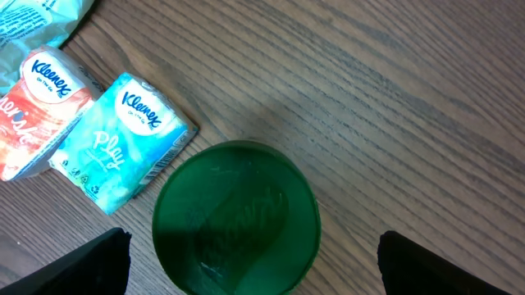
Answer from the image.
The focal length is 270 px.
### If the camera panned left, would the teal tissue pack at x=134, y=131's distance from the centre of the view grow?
no

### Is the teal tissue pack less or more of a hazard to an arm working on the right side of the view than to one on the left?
less

